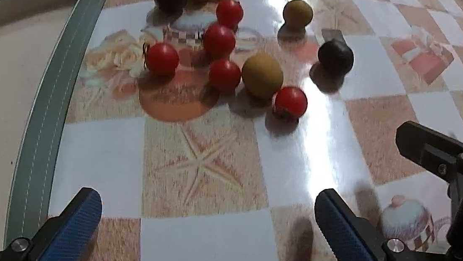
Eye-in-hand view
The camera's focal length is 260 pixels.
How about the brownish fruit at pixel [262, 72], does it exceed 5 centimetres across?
No.
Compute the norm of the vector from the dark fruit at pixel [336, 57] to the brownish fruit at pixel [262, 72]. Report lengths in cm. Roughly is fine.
6 centimetres.
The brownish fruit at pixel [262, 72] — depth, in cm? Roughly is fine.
15 centimetres.
